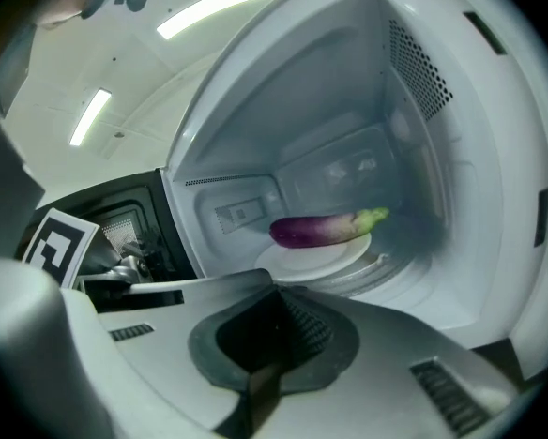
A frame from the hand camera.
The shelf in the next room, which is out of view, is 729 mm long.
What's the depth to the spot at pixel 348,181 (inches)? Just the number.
10.9
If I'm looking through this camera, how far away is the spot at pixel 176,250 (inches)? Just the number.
7.3
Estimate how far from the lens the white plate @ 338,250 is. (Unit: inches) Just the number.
5.5
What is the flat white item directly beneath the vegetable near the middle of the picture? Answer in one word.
Plate
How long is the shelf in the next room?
The shelf in the next room is 729 mm long.
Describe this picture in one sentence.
A gripper is in front of an open microwave that holds a purple eggplant on a white plate.
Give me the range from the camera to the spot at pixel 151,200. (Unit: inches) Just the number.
6.7
